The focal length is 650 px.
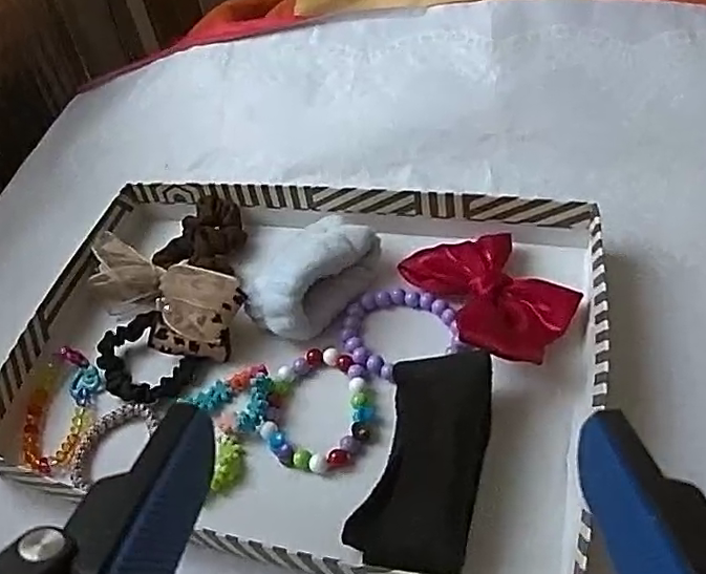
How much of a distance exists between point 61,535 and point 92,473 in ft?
0.905

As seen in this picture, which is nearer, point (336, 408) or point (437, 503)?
point (437, 503)

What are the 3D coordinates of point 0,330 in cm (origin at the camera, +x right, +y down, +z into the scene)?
(-25.7, 3.4, 41.8)

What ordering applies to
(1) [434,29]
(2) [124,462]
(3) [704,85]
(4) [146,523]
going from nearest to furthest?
(4) [146,523]
(2) [124,462]
(3) [704,85]
(1) [434,29]

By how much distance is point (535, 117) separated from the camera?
0.435 meters

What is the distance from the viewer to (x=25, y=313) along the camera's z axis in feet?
1.390

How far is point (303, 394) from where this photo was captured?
34.4 centimetres

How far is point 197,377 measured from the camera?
1.187ft

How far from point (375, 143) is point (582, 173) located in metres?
0.151

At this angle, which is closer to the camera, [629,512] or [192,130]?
[629,512]

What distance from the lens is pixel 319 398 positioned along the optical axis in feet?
1.116

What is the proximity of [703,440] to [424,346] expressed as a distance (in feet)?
0.520

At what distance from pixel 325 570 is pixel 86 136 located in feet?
1.503

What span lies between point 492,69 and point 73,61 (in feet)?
1.820

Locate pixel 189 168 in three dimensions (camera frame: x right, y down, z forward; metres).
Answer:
(-0.133, -0.094, 0.503)

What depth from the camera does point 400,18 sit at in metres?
0.497

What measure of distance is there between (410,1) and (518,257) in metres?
0.261

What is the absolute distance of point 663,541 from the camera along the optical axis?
0.078 metres

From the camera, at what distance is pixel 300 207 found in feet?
1.378

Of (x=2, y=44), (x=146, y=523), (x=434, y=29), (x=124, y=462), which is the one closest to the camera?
(x=146, y=523)

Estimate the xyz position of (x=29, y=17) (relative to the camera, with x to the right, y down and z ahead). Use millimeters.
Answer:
(-386, -309, 640)

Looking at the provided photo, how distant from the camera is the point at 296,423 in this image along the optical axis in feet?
1.089
